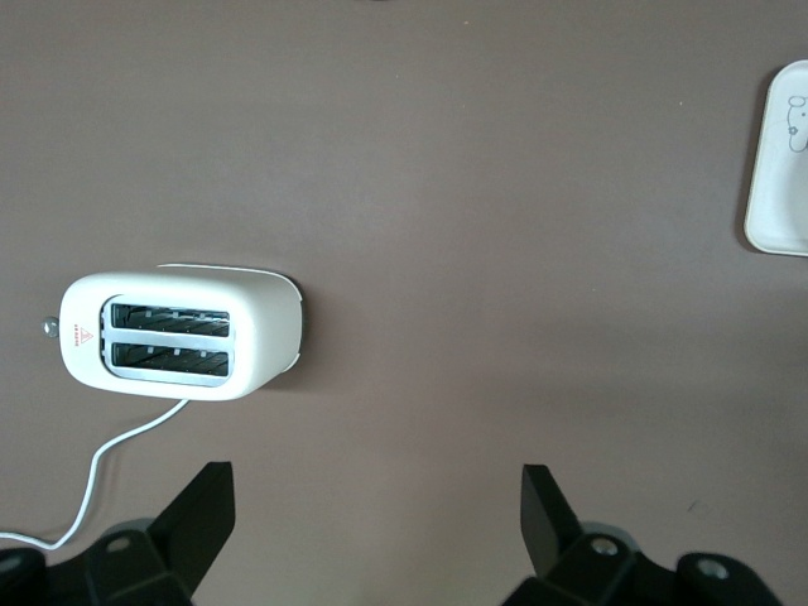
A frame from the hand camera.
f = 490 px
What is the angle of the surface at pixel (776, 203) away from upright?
89°
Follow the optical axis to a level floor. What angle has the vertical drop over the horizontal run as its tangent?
82°
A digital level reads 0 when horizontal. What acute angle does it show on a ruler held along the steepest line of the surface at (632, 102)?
0°
